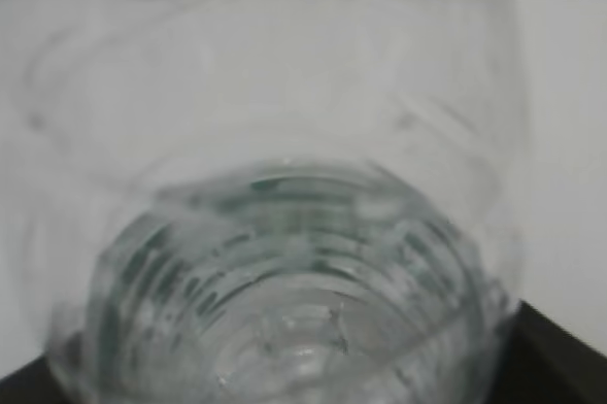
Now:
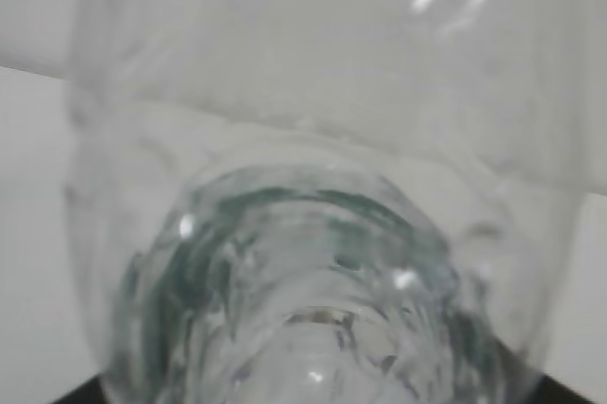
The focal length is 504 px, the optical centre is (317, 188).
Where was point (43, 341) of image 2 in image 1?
out of view
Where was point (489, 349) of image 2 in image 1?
on the gripper
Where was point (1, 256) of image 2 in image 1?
out of view
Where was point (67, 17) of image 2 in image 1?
out of view
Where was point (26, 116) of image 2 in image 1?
out of view
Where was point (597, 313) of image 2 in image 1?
out of view
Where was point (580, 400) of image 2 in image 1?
on the gripper
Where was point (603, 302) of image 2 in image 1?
out of view
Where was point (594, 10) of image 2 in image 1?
out of view
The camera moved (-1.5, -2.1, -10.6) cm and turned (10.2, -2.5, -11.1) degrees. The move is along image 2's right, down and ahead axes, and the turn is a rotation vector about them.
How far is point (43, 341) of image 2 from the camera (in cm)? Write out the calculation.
Match in image 1: out of view, so can't triangulate
Depth by eye ≈ 27.0 cm
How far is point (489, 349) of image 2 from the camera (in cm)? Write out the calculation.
Match in image 1: it moves with the camera, so can't triangulate
Depth by eye ≈ 8.4 cm
